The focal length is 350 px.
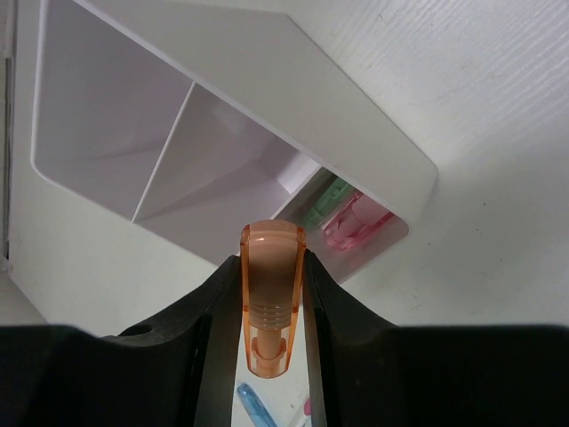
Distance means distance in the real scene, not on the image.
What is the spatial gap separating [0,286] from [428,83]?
3.154 ft

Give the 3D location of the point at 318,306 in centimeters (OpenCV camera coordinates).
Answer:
(0.8, 2.3, 8.9)

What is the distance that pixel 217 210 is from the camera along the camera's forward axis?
21.7 cm

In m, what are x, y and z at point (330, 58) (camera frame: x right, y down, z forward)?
(0.026, -0.093, 0.207)

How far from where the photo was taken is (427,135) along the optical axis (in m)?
0.197

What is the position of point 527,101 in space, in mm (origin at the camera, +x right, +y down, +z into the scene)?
(116, -55, 167)

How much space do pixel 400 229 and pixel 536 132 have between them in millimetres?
84

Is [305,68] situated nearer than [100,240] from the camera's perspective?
Yes

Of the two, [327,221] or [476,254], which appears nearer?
[476,254]

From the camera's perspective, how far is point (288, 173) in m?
0.256

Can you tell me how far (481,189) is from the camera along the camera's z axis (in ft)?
0.636

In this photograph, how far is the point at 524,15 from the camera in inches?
6.11

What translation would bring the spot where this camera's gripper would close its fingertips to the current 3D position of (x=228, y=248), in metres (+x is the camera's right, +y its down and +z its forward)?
(-0.028, 0.000, 0.054)

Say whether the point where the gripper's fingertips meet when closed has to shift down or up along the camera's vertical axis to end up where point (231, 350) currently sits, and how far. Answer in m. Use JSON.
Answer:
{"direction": "down", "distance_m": 0.022}

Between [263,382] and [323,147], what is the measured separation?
13.26 inches

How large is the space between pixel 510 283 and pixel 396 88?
0.437 feet

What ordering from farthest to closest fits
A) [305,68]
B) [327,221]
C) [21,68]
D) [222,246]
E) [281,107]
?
1. [21,68]
2. [327,221]
3. [222,246]
4. [305,68]
5. [281,107]

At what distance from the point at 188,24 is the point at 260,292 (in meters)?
0.112

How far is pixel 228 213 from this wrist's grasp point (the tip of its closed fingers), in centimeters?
8.0

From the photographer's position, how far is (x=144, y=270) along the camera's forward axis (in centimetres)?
42.6

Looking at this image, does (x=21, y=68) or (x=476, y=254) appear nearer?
(x=476, y=254)

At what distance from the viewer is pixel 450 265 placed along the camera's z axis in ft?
0.729

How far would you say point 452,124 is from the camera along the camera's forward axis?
18.8 cm

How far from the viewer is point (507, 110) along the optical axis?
0.173 meters

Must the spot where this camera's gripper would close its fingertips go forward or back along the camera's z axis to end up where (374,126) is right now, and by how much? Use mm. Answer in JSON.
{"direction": "forward", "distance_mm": 33}

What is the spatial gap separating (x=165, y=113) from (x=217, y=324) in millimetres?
146

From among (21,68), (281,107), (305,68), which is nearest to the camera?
(281,107)
